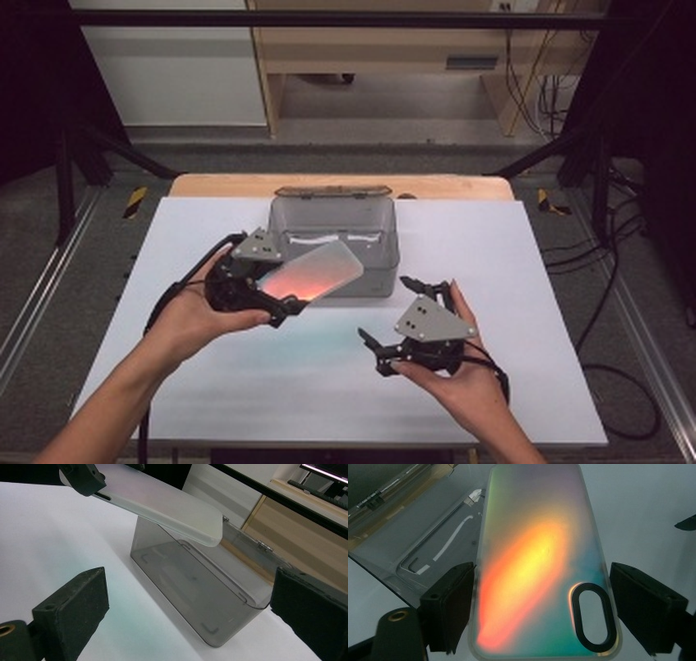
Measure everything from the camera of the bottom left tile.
Taking depth into account, the case located at column 164, row 506 and the spot at column 198, row 526 are 3.7 cm apart.
The distance between the lens and the case located at column 164, row 506 is 15.9 cm.
The range from the camera to the box located at column 197, row 599 is 23.8 cm.
The camera's distance to the spot at column 331, row 554 comes out to 110.8 cm.
Seen from the camera, the spot at column 198, row 526 lies at a depth of 15.1 cm.
Seen from the camera, the spot at column 187, row 518 lies at a depth of 15.6 cm.
In camera coordinates, the spot at column 137, row 523 has a depth of 29.1 cm.
In camera coordinates, the spot at column 346, row 585 has a depth of 110.2 cm.
